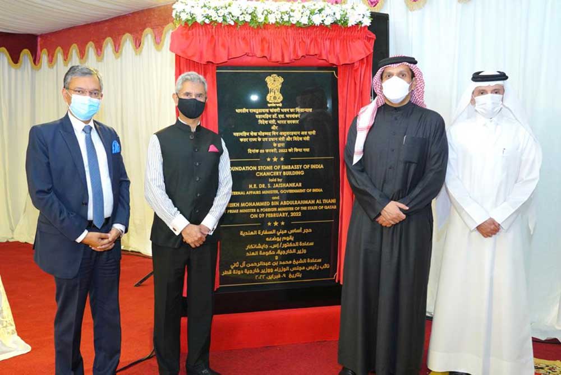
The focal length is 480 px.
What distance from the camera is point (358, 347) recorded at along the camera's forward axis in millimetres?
2908

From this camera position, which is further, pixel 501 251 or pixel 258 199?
pixel 258 199

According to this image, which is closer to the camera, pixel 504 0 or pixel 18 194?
pixel 504 0

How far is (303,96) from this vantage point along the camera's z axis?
140 inches

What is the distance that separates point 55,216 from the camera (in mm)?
2375

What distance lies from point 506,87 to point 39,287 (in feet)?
15.2

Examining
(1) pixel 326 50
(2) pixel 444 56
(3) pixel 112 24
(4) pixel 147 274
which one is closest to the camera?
(1) pixel 326 50

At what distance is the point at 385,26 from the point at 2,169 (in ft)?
19.6

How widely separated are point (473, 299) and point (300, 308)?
1243mm

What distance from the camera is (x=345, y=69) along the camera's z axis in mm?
3568

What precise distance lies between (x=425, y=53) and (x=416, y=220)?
206 centimetres

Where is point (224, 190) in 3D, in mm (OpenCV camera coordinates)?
(-335, 17, 2893)

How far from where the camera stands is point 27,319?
4.06 metres

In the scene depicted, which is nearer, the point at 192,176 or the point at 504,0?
the point at 192,176

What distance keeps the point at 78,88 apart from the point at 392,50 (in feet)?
9.37

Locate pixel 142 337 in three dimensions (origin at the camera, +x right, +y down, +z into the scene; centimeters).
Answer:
(-106, 116, 372)

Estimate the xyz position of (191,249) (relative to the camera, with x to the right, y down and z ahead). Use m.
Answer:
(-0.52, 0.36, 2.82)

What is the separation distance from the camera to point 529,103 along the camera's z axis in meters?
3.93

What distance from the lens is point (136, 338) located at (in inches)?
146

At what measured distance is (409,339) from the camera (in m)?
2.85

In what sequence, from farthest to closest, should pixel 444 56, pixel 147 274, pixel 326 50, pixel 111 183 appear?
pixel 147 274 → pixel 444 56 → pixel 326 50 → pixel 111 183

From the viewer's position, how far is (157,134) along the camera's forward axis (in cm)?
278

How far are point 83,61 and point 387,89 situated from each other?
5.22 metres
